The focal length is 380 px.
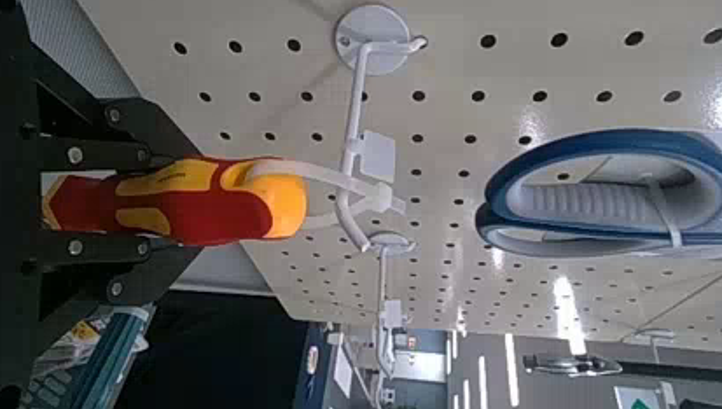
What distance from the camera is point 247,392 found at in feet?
4.741

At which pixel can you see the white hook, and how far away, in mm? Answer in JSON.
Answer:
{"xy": [352, 121], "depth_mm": 139}

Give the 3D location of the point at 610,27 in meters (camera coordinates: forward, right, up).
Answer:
(0.152, 0.100, 0.071)

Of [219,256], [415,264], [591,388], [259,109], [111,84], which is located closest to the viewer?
[259,109]

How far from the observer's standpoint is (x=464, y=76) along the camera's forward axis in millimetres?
178

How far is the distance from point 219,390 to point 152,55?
154.3cm

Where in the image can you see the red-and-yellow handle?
(189, 200)

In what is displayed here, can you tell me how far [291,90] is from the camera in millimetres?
196

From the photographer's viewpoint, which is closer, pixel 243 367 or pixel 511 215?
pixel 511 215

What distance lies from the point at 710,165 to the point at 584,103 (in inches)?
4.16

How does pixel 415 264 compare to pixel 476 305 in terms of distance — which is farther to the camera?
pixel 476 305

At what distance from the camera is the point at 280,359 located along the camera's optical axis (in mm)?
1525

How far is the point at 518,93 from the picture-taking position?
0.182 meters

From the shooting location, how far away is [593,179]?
110mm

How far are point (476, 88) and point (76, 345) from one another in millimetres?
353

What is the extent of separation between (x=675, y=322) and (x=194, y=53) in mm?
486

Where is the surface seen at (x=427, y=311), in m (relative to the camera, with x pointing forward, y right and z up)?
(0.427, 0.075, -0.122)

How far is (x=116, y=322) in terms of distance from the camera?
205 millimetres

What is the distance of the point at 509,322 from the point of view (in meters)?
0.427
